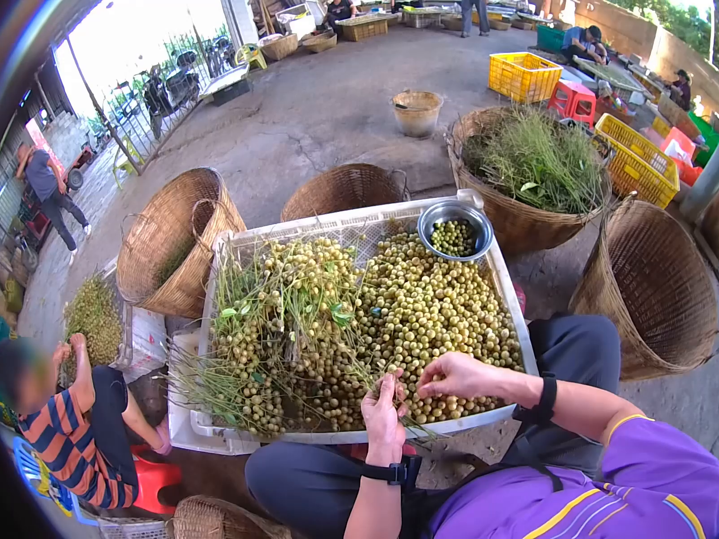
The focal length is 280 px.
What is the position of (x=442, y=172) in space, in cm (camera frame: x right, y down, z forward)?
(38.6, -45.8, 120.7)

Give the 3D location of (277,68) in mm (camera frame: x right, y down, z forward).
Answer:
(-1106, -2495, 2688)

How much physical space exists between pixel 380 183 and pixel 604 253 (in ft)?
2.862

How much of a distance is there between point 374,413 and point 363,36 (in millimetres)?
3893

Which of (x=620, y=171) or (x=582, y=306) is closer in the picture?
(x=582, y=306)

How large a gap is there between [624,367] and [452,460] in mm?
584

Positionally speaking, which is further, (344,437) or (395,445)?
(344,437)

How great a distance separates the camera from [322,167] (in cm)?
144.7

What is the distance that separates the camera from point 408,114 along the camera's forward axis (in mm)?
1273

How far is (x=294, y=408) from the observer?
542 millimetres

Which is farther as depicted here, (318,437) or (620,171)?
(620,171)

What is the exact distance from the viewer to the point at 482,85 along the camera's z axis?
1.613 meters

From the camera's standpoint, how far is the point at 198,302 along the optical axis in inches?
33.62

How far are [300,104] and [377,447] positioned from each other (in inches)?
94.32

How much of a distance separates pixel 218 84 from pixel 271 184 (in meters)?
2.282

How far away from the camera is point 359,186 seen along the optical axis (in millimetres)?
1190

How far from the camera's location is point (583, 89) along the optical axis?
1.053 meters

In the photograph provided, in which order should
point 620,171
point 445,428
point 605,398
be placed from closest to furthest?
point 605,398 → point 445,428 → point 620,171

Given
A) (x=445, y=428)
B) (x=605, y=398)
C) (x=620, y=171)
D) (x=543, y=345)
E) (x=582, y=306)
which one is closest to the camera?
(x=605, y=398)

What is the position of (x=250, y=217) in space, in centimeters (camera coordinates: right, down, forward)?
(-56.7, -26.7, 134.2)

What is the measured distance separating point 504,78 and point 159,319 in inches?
104.87

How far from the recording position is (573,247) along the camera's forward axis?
920 millimetres

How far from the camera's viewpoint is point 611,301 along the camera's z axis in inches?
18.28
